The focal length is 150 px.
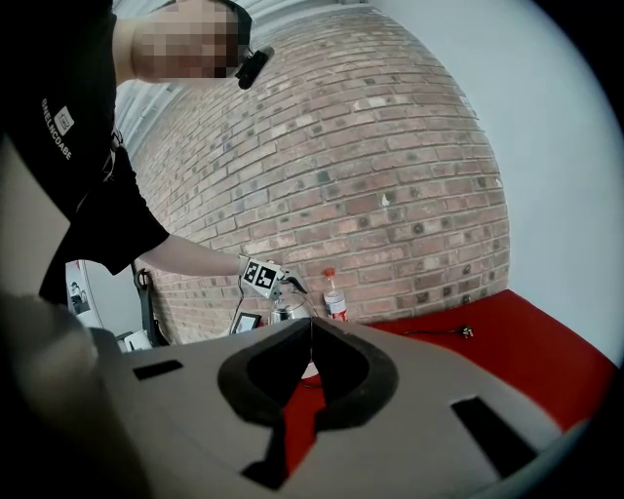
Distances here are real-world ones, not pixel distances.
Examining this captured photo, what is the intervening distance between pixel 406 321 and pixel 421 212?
360mm

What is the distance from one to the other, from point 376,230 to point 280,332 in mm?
434

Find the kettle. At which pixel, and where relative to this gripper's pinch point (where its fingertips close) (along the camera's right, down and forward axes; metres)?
[286, 311], offset (-0.055, 0.101, 0.232)

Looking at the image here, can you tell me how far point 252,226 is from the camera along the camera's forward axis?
0.538m

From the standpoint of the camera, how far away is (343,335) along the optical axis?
2.83 inches

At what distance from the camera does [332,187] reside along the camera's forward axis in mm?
449

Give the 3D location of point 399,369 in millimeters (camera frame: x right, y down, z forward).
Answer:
(32, 45, 41)

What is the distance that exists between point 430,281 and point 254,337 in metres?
0.550

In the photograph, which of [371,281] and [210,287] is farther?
[210,287]

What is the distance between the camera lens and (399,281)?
0.438 meters

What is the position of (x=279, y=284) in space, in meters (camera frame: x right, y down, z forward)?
(-0.094, 0.105, 0.415)

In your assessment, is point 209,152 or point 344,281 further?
point 209,152

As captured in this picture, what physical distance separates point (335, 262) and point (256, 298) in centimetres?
36.6

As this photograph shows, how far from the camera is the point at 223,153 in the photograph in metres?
0.527

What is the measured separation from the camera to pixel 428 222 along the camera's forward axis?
0.391 meters

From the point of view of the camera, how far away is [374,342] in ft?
0.210

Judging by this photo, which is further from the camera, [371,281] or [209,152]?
[209,152]

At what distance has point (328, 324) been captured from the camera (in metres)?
0.091
